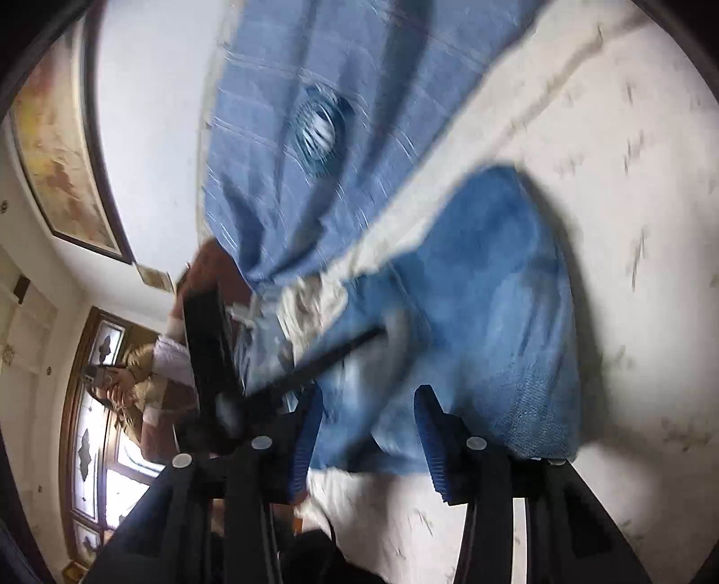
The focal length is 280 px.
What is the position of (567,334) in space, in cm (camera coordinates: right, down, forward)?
(8.8, 0.8, 9.7)

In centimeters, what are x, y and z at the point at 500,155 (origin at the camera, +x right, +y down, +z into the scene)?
(11.1, -13.2, 17.8)

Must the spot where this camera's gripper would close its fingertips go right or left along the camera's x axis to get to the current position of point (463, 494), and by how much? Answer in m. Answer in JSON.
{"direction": "right", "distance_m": 0.028}

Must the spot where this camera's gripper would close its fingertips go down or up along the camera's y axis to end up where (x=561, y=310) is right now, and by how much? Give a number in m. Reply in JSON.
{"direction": "up", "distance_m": 0.039}

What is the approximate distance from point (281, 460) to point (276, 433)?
12mm

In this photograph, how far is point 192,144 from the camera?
0.68m

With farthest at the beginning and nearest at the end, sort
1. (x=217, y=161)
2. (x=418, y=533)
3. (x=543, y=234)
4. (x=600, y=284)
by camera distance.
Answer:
(x=217, y=161), (x=418, y=533), (x=543, y=234), (x=600, y=284)

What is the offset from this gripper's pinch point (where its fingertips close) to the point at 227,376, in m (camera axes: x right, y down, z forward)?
(-0.085, 0.000, 0.022)

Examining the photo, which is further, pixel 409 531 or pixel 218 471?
pixel 409 531

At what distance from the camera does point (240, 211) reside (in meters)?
0.58

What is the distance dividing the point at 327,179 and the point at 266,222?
263mm

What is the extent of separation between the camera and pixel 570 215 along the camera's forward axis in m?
0.11

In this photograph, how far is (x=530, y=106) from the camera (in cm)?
14.0

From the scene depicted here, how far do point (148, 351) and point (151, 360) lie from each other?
5.1cm

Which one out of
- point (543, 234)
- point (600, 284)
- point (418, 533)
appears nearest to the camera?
point (600, 284)

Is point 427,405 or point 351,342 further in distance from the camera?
point 351,342

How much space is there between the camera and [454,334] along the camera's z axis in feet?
0.56

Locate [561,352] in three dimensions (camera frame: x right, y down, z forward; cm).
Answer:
(8.4, 1.5, 9.5)

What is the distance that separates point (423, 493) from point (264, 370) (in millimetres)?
524

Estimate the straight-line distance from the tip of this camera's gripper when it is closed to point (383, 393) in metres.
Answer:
0.11

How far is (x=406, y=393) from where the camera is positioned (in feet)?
0.67

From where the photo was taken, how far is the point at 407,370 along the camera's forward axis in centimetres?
21.4

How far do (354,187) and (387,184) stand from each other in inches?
2.55

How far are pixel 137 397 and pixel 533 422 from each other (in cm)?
117.6

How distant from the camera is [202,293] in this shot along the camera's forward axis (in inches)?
6.28

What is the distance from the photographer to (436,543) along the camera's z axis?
137 mm

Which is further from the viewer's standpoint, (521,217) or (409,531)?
(409,531)
